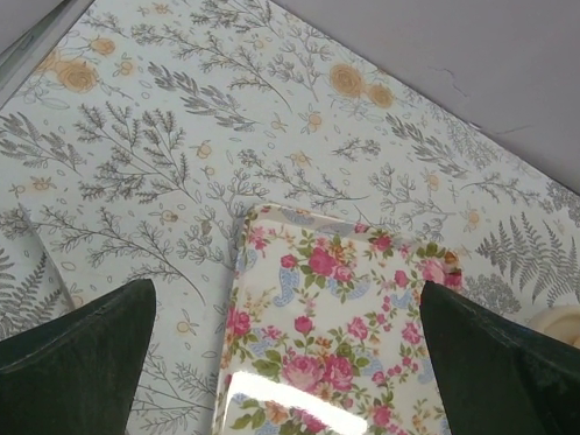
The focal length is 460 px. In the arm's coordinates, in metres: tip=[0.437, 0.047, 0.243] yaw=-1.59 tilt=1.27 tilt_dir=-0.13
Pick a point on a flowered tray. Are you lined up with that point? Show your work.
Flowered tray: at (331, 422)
Spot straight below the gripper: (187, 360)
Gap right in the image ≈ 0.116 m
Gap up in the image ≈ -0.042 m
Image right, in the arm's axes = (cos(yaw), sin(yaw)) = (cos(-1.59), sin(-1.59)) = (-0.019, -1.000)
Image up, in the arm's axes = (-sin(yaw), cos(yaw)) = (1.000, -0.019)
Move = gap right · image right + gap up · image up = 0.116 · (-0.019, -1.000) + (-0.042) · (1.000, -0.019) = (-0.044, -0.115) m
New position = tip + move = (0.437, 0.047) + (-0.044, -0.115) = (0.393, -0.068) m
Distance to move = √((-0.044)² + (-0.115)²) = 0.123 m
Lined up (within 0.02 m)? 0.123 ≥ 0.02, so no
